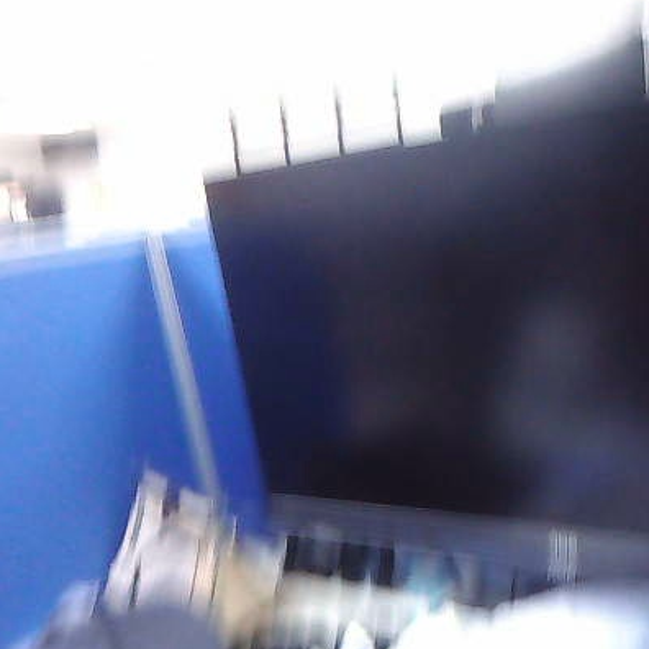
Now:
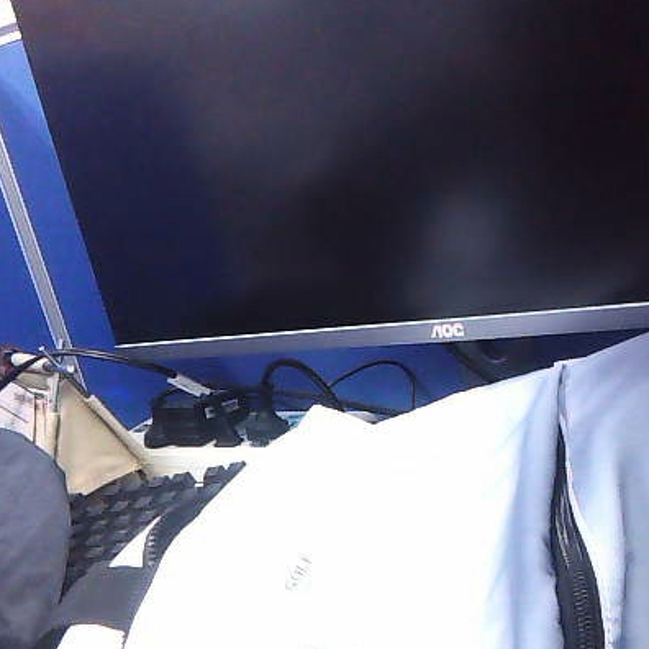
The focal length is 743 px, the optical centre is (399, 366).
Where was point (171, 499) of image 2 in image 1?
hidden
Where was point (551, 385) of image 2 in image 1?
out of view
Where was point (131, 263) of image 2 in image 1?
[287, 441]
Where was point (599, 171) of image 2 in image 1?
out of view
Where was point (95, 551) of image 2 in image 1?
out of view
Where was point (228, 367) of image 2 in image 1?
hidden
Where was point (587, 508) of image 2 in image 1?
out of view
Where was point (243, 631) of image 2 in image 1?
out of view
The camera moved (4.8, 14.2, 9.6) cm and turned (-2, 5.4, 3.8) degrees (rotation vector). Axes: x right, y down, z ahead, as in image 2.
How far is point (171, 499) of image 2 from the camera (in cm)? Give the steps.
In image 1: hidden, so can't triangulate
Estimated depth ~ 59.0 cm
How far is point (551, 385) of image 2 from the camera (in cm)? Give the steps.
In image 1: out of view, so can't triangulate
Estimated depth ~ 42.1 cm
